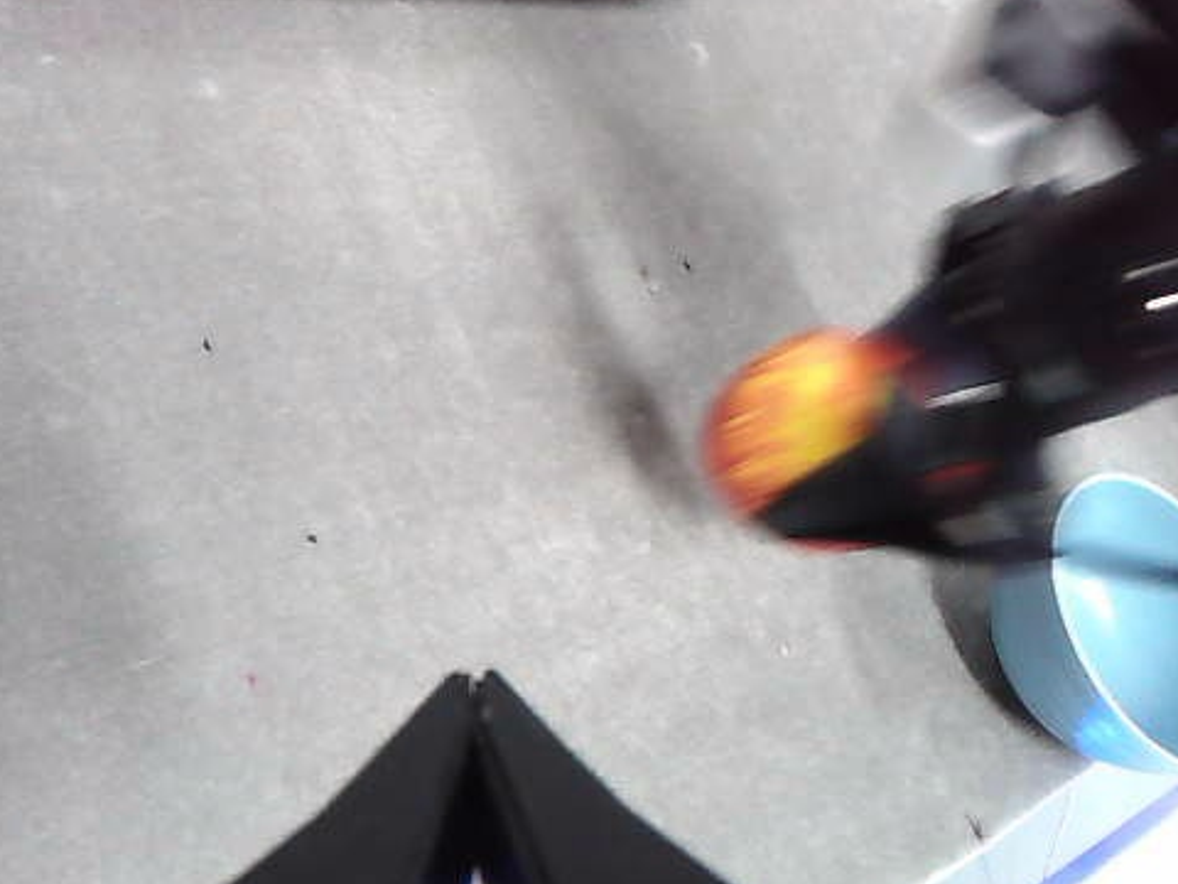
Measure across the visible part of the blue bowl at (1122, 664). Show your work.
Actual span: about 11.8 cm
Edges: (1115, 475), (1115, 762)
Apparent span = 762 - 475 = 287 px
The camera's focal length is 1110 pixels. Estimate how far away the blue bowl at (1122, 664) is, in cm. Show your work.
Depth = focal length * actual span / apparent span = 1110 * 11.8 / 287 = 45.6 cm
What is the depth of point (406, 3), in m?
0.46
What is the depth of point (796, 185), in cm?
52.6
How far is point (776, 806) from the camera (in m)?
0.39
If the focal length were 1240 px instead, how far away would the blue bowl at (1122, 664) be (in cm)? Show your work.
Depth = focal length * actual span / apparent span = 1240 * 11.8 / 287 = 51.0 cm
